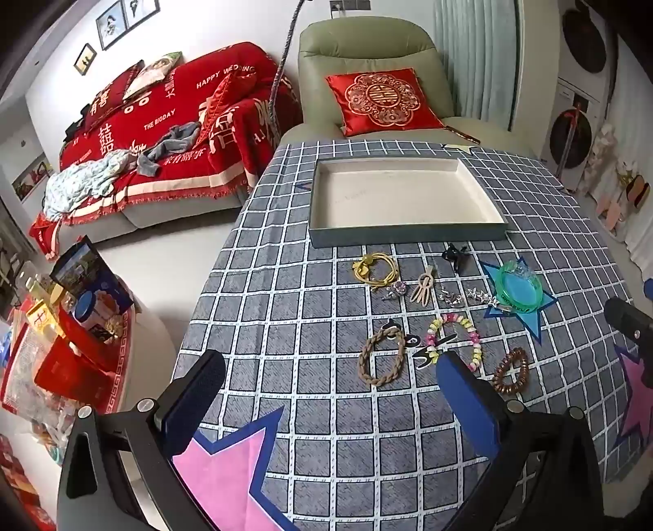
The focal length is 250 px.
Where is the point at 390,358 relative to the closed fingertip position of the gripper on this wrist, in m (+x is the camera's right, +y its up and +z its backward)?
(0.063, -0.046, -0.115)

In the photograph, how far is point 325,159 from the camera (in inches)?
17.78

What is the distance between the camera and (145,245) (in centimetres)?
133.1

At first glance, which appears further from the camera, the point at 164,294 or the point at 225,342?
the point at 164,294

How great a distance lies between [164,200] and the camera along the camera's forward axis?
106.0 centimetres

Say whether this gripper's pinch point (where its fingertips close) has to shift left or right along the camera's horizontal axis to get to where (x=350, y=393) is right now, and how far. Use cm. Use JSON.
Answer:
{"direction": "right", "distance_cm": 2.1}

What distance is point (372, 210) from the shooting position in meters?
0.382

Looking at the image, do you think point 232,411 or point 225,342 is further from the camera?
point 225,342

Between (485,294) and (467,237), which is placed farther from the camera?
(467,237)

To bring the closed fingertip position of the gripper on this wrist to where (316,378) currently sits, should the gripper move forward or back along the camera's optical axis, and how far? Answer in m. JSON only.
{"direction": "forward", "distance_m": 0.110}

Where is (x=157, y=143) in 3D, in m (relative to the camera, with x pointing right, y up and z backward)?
(-0.971, 0.767, -1.019)

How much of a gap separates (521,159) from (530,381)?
24.49 inches

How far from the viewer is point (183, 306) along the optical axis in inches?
39.91

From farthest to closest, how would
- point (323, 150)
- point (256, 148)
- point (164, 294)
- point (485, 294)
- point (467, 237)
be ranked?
point (164, 294), point (256, 148), point (323, 150), point (467, 237), point (485, 294)

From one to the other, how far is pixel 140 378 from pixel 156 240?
1142mm

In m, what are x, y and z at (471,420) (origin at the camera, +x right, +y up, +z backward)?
(0.050, -0.050, -0.068)

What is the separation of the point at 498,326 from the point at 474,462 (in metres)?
0.158

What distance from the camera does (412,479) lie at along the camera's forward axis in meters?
0.166

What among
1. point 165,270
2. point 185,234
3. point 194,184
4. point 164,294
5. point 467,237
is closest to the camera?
point 467,237

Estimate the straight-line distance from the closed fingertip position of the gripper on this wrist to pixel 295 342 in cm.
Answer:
14.8

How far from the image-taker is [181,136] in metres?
1.017

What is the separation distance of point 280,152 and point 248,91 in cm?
79.6

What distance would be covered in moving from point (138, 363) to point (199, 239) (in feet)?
2.924

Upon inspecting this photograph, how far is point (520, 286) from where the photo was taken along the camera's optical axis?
0.272m

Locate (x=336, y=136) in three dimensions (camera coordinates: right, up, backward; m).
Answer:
(0.024, 0.523, -0.819)

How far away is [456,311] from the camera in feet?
0.873

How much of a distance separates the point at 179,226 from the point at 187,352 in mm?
1425
